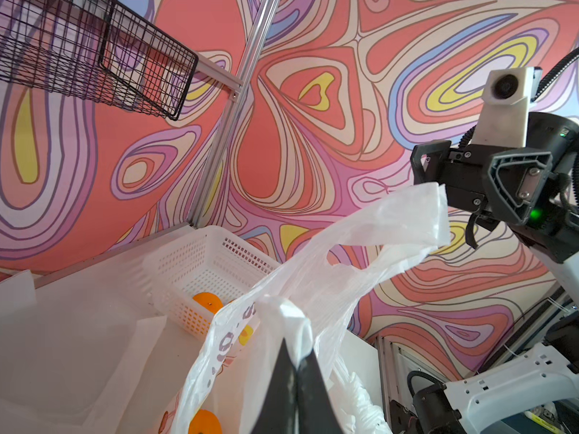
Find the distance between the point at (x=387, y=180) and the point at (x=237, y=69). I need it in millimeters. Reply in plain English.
The point at (x=387, y=180) and the point at (x=237, y=69) are 522 millimeters apart.
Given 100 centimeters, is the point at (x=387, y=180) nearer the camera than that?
yes
